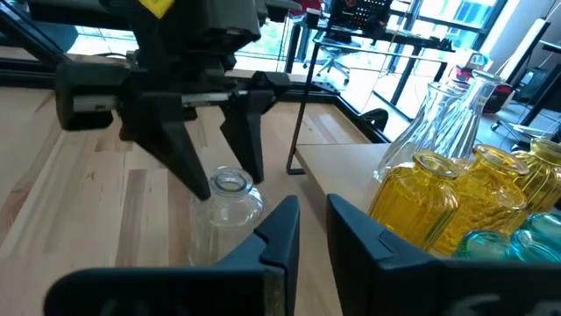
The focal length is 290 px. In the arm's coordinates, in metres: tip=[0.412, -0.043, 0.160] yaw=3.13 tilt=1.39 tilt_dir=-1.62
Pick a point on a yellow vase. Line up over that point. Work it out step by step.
Yellow vase: pixel (414, 207)
Spot straight below the gripper: below the picture
Error right in the picture ~ 0.102 m
Error up in the picture ~ 0.085 m
Picture right, in the arm's axes = (cos(yaw), sin(yaw)) = (cos(3.13), sin(3.13)) = (-1.000, 0.012)
Picture up, in the arm's axes = (-sin(yaw), cos(yaw)) = (-0.012, -1.000)
Move = error right * picture right + error up * picture up = 0.102 * (-1.000, 0.012) + 0.085 * (-0.012, -1.000) = (-0.103, -0.084) m
New position = tip + move = (0.412, -0.043) + (-0.103, -0.084) = (0.309, -0.127) m
Length of the move = sqrt((-0.103)**2 + (-0.084)**2) = 0.133 m
Lined up to begin with (within 0.02 m)? 0.133 >= 0.02, so no
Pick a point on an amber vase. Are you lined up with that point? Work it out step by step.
Amber vase: pixel (540, 183)
Spot straight below the gripper: below the picture
Error right in the picture ~ 0.226 m
Error up in the picture ~ 0.119 m
Picture right, in the arm's axes = (cos(yaw), sin(yaw)) = (cos(3.13), sin(3.13)) = (-1.000, 0.012)
Picture up, in the arm's axes = (-sin(yaw), cos(yaw)) = (-0.012, -1.000)
Move = error right * picture right + error up * picture up = 0.226 * (-1.000, 0.012) + 0.119 * (-0.012, -1.000) = (-0.227, -0.116) m
New position = tip + move = (0.412, -0.043) + (-0.227, -0.116) = (0.185, -0.159) m
Length of the move = sqrt((-0.227)**2 + (-0.116)**2) = 0.255 m
Lined up (within 0.02 m)? 0.255 >= 0.02, so no
